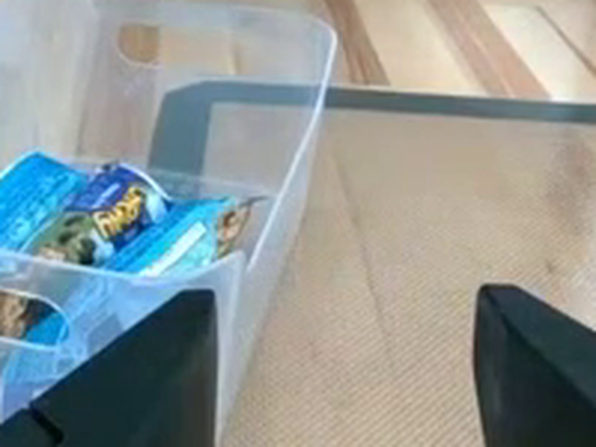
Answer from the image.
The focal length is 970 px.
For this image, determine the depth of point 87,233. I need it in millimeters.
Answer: Roughly 343 millimeters from the viewpoint.
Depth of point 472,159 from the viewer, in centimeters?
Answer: Its depth is about 48.4 centimeters.
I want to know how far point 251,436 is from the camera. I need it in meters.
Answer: 0.312 meters or so.
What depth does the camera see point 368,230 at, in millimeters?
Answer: About 419 millimeters from the camera.
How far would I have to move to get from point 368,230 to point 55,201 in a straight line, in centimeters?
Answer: It comes to 13.5 centimeters.
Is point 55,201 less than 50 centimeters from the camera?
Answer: yes
